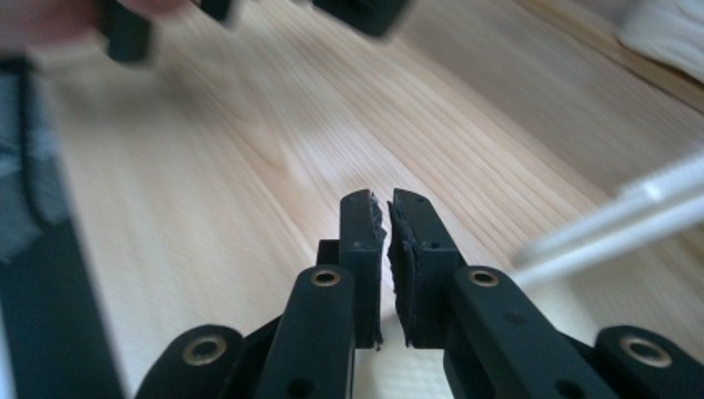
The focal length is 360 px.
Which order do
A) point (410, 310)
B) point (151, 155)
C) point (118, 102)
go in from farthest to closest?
1. point (118, 102)
2. point (151, 155)
3. point (410, 310)

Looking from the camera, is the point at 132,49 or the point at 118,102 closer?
the point at 132,49

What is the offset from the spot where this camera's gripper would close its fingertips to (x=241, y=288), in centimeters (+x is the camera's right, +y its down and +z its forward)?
(-5.7, 3.3, 4.7)

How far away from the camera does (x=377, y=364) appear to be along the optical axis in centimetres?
14.2

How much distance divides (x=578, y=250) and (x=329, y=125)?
0.484ft

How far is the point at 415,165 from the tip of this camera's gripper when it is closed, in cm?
9.0

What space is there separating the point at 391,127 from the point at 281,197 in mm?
76

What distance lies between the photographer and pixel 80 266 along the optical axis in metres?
0.198

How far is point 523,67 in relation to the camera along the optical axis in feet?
0.784

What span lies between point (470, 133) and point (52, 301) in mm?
248

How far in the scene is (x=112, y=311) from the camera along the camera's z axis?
154mm

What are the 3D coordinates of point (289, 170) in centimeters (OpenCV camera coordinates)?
(-3.3, -1.5, 19.4)

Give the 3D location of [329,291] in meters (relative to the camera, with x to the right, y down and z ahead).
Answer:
(-0.004, 0.017, 0.067)

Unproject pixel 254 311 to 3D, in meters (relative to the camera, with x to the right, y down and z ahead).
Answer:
(-0.041, 0.048, 0.154)

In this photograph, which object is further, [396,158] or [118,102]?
[118,102]

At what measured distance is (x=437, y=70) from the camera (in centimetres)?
23.7

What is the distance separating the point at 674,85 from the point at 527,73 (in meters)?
0.086

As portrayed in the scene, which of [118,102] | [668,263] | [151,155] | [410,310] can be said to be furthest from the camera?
[118,102]

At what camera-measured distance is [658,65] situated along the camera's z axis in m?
0.224

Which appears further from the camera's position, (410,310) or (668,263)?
(668,263)

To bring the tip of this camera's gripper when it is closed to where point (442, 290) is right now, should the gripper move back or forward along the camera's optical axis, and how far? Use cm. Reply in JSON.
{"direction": "back", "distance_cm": 3.5}

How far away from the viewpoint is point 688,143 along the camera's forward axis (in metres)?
0.204

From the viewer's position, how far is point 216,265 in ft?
0.542

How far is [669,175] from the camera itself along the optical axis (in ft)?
0.287

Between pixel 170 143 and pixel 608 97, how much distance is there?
266mm

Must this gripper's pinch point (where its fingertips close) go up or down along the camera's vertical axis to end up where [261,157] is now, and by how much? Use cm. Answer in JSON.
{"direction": "up", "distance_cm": 3.0}

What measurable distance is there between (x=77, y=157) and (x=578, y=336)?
265 millimetres
